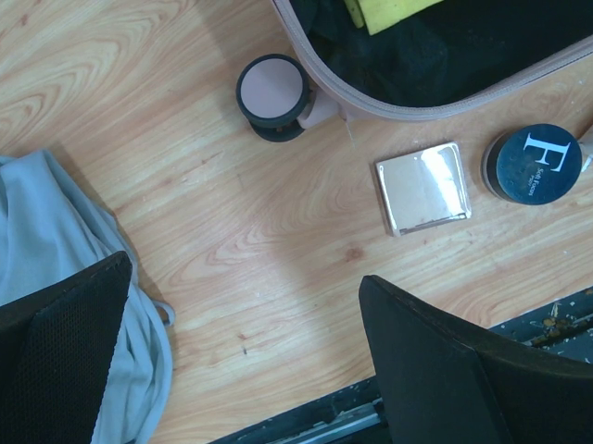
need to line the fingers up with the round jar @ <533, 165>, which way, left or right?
I'm going with right.
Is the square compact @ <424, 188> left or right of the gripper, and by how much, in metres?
My estimate is 0.149 m to the right.
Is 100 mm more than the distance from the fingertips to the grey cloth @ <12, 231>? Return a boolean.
false
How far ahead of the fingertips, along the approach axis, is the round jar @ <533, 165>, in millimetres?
I'd say 157 mm.
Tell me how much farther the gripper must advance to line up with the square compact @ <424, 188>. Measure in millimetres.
The square compact @ <424, 188>: 161 mm.
